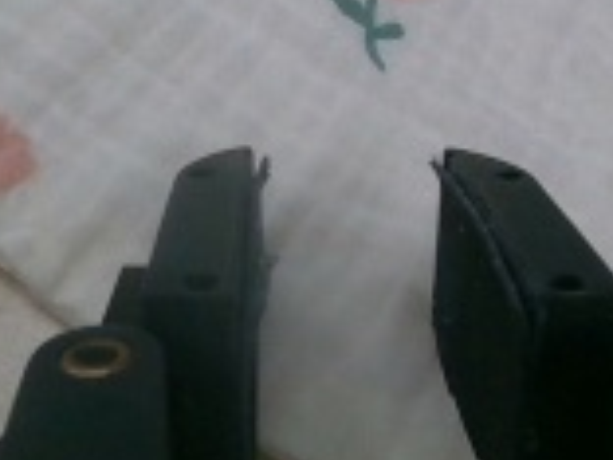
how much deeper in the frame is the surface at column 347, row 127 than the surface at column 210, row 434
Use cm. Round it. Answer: 4
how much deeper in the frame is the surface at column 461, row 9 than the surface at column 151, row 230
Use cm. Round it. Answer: 4
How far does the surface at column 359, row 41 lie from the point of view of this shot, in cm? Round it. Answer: 12
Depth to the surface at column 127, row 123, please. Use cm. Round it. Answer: 10
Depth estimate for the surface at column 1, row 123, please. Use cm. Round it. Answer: 10
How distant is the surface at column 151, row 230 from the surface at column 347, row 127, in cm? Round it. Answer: 3
